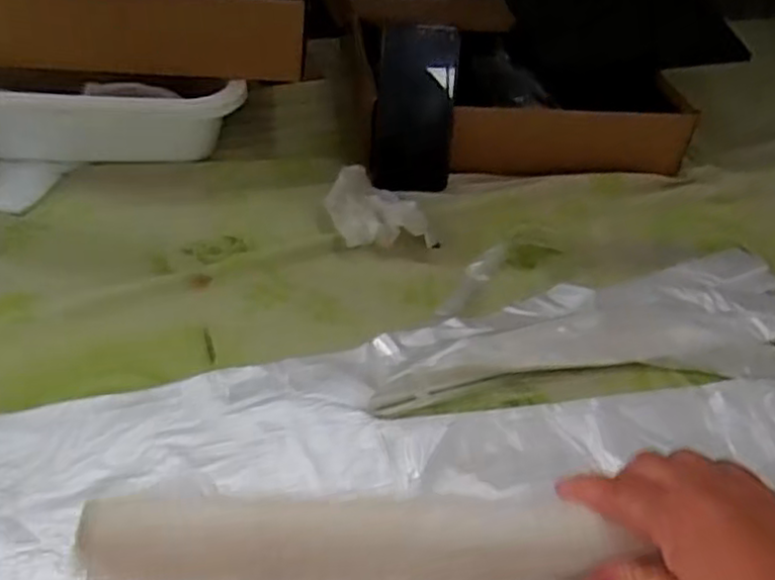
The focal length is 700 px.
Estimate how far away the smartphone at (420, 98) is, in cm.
71.2
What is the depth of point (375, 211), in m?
0.67
